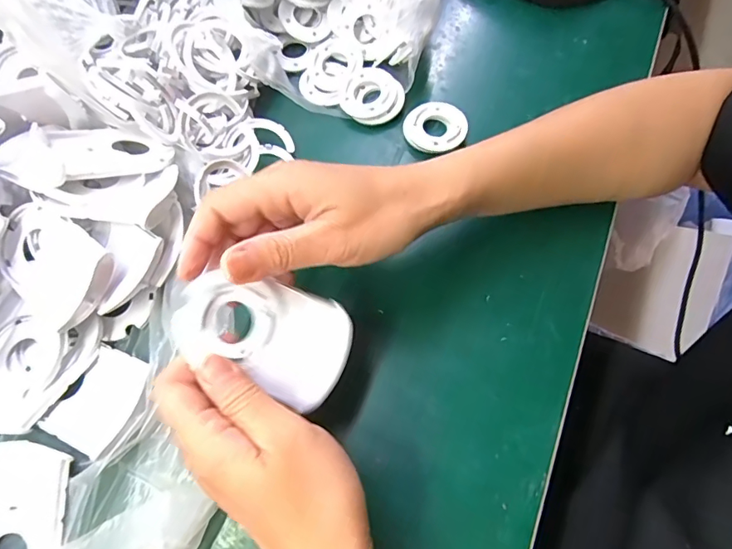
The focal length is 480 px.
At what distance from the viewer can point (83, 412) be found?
290 mm

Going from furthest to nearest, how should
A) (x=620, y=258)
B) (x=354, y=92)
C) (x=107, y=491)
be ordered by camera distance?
1. (x=620, y=258)
2. (x=354, y=92)
3. (x=107, y=491)

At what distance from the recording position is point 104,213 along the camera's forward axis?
0.29 m

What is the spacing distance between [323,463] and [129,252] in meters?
0.19

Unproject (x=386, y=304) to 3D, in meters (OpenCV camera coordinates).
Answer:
(0.013, 0.020, 0.313)

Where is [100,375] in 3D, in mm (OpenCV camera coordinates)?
(-166, 63, 298)

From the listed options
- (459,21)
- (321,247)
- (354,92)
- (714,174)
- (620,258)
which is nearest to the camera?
(321,247)

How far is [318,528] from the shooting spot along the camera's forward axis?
0.19m

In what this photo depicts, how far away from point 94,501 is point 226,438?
0.11 metres

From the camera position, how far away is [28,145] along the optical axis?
0.957 ft

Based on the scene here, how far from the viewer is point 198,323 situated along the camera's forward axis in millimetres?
231

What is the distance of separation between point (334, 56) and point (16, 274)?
0.930 feet

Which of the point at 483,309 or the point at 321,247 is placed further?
the point at 483,309

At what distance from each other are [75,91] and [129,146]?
0.145 feet

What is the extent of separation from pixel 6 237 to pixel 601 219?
1.272 feet

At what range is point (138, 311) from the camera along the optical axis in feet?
1.03

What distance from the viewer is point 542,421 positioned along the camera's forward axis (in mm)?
277

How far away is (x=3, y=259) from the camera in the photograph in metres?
0.30

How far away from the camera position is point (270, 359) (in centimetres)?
24.4

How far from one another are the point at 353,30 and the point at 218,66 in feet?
0.37

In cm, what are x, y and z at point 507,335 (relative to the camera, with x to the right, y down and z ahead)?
(8.9, 3.8, 30.0)

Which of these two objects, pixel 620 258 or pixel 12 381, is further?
pixel 620 258

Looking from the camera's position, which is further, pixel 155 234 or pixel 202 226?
pixel 155 234
